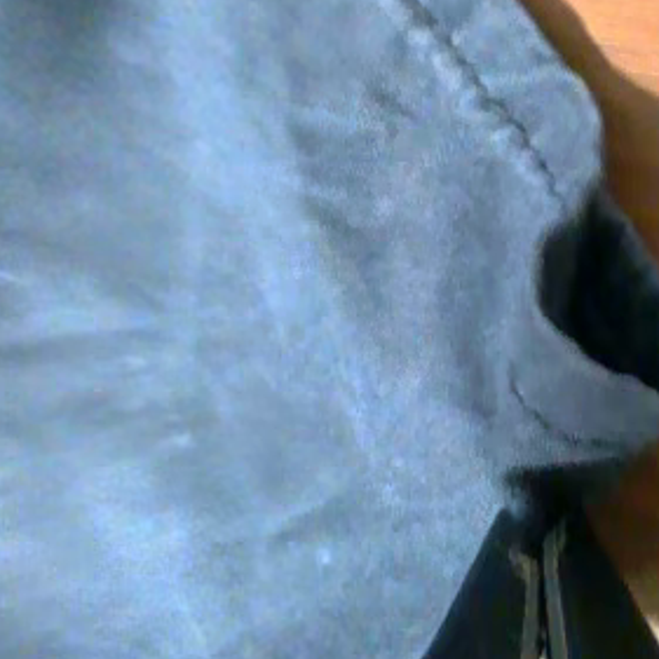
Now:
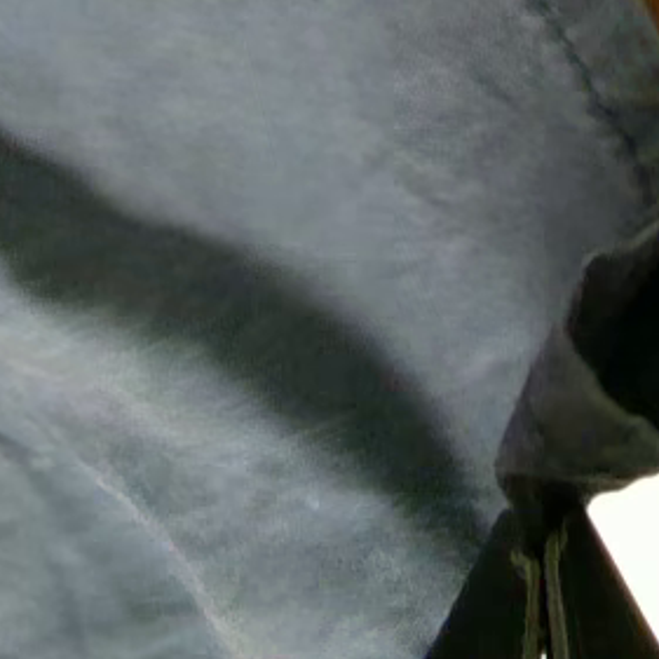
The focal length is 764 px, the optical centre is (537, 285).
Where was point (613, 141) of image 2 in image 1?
moved
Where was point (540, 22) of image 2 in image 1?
moved
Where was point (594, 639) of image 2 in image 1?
on the gripper
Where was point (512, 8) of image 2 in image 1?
moved
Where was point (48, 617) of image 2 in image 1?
out of view
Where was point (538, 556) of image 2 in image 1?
on the gripper
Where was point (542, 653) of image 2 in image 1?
on the gripper
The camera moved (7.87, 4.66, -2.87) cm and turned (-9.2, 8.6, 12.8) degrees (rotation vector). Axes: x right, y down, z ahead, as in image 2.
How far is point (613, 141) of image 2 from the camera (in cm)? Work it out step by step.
Same point in image 1: it moved, so can't triangulate
Depth by eye ≈ 10.1 cm
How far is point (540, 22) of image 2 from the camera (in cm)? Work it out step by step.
Same point in image 1: it moved, so can't triangulate
Depth by eye ≈ 9.9 cm
